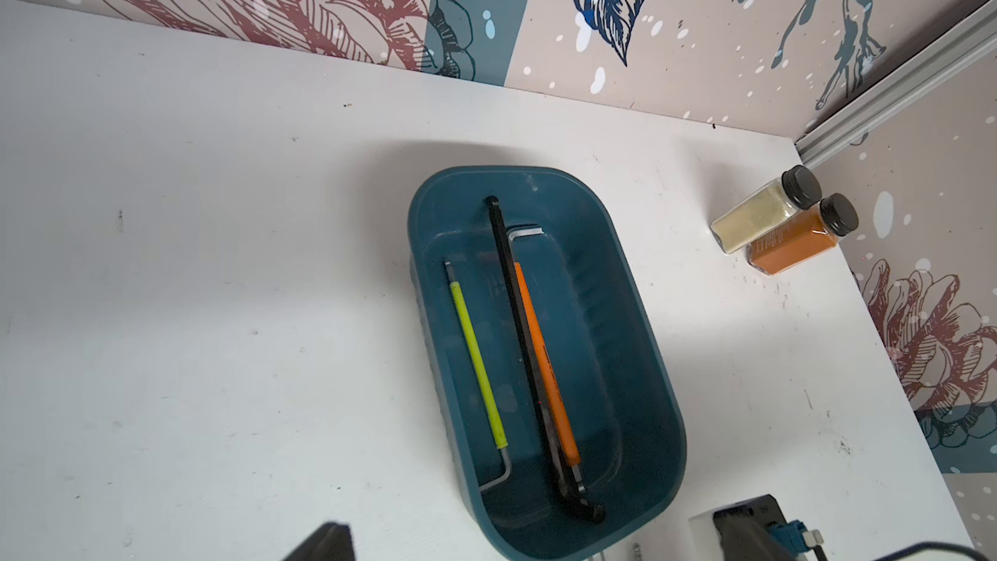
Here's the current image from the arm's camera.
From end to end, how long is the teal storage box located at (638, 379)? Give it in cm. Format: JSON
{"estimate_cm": 24.8}

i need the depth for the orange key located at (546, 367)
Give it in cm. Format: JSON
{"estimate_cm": 31.9}

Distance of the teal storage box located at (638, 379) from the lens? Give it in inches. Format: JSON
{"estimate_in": 12.5}

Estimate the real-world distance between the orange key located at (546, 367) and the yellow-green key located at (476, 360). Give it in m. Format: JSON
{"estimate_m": 0.055}

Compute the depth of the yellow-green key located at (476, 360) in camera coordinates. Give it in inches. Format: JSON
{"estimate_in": 12.0}

